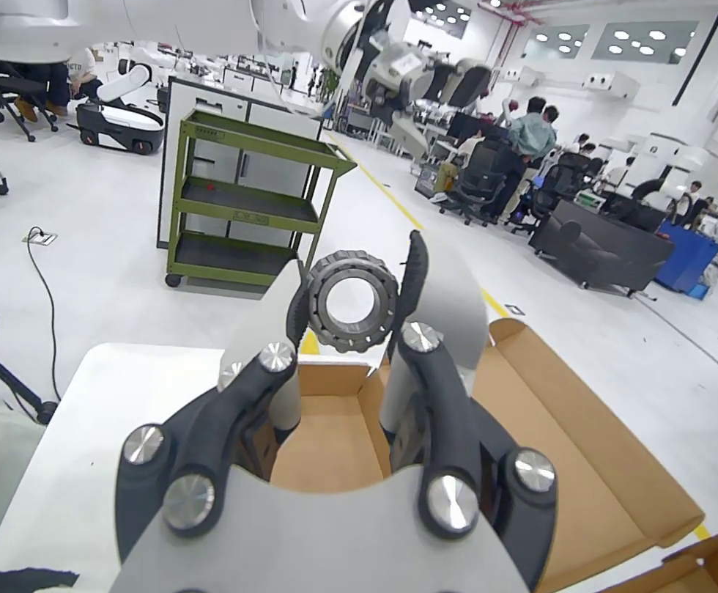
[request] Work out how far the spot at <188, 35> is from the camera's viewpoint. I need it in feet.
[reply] 1 ft.
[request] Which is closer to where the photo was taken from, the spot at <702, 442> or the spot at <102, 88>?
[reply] The spot at <702, 442>.
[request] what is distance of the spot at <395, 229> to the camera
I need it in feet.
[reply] 10 ft.
